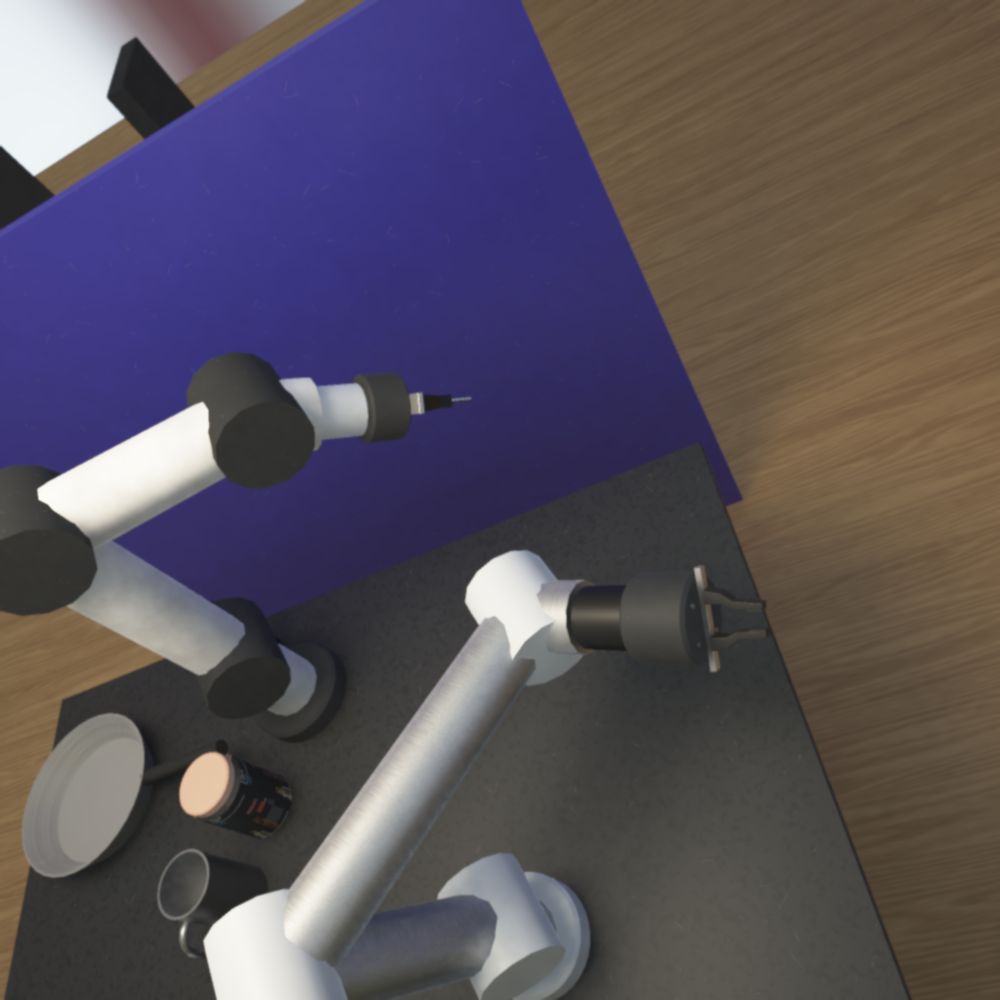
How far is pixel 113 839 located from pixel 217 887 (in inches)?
10.82

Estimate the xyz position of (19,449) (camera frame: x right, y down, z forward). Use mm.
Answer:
(-802, -84, 1405)

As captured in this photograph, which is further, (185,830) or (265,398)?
(185,830)

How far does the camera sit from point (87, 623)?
8.578 ft

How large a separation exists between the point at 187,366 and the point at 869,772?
4.297 feet

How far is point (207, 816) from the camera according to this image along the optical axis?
3.456 feet

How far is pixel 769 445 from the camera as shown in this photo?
1.850 metres

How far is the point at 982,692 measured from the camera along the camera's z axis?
142.0cm

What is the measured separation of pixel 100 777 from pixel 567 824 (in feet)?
2.625

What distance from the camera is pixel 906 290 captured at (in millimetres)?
1896

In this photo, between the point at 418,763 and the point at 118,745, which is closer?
the point at 418,763

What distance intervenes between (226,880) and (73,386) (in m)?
0.777

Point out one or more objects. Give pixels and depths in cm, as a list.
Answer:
- mug (217, 895): 101.9 cm

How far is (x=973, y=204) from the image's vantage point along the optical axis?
193.4 cm

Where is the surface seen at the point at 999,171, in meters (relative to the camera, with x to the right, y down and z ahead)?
(1.156, -0.760, 1.948)

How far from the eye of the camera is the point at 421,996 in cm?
93.8

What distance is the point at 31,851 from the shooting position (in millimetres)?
1265
